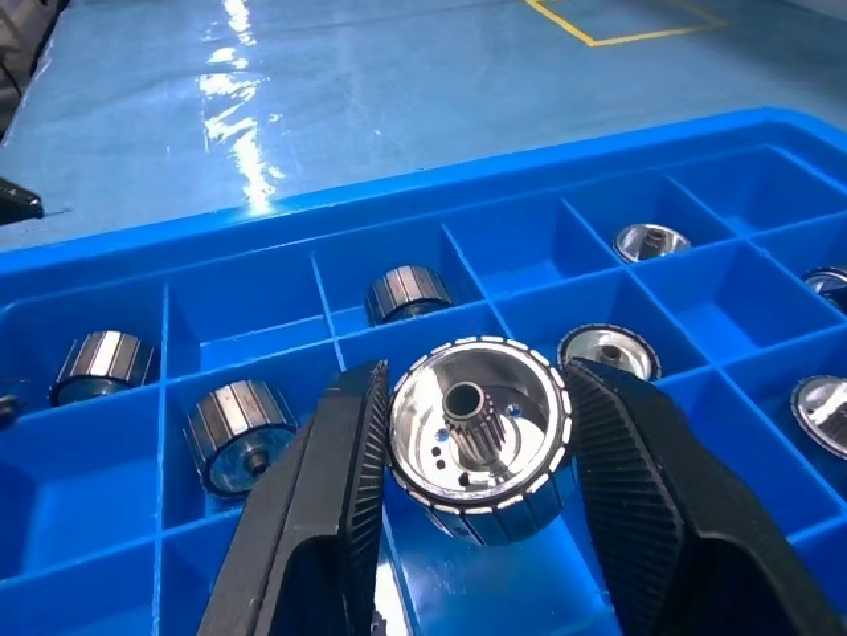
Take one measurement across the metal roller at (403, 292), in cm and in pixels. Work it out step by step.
True size ~ 2.8 cm
Endpoints: (367, 301), (442, 283)
Apparent size = sqrt((442 - 367)**2 + (301 - 283)**2) = 77 px
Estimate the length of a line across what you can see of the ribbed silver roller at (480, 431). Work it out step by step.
True size ~ 3.7 cm
Endpoints: (478, 338), (483, 543)
Apparent size = sqrt((483 - 478)**2 + (543 - 338)**2) = 205 px
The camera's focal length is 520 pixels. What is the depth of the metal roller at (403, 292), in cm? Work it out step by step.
Depth = focal length * true size / apparent size = 520 * 2.8 / 77 = 18.9 cm
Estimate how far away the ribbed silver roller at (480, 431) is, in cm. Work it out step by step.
Depth = focal length * true size / apparent size = 520 * 3.7 / 205 = 9.4 cm
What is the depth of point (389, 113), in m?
0.383
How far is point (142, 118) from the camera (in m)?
0.409
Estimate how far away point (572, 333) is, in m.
0.180
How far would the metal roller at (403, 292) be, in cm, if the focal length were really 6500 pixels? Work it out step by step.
Depth = focal length * true size / apparent size = 6500 * 2.8 / 77 = 236.4 cm
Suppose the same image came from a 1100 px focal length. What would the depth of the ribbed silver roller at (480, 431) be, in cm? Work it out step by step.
Depth = focal length * true size / apparent size = 1100 * 3.7 / 205 = 19.9 cm
